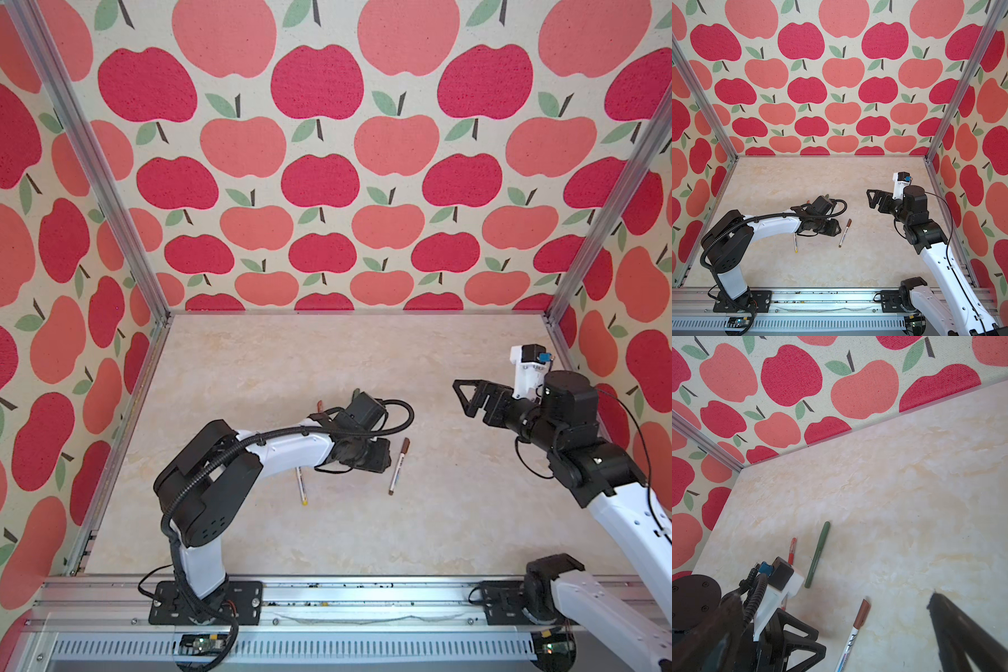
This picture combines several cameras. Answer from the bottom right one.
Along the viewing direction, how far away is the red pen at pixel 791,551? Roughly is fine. roughly 48 cm
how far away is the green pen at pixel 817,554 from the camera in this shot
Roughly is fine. roughly 43 cm
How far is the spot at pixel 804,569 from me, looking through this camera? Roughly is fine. roughly 44 cm
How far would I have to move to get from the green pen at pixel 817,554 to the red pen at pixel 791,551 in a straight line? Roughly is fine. roughly 8 cm
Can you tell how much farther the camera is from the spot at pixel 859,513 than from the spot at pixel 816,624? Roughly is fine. roughly 7 cm
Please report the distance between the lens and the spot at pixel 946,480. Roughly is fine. roughly 37 cm
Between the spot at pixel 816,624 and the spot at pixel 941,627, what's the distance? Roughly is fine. roughly 32 cm
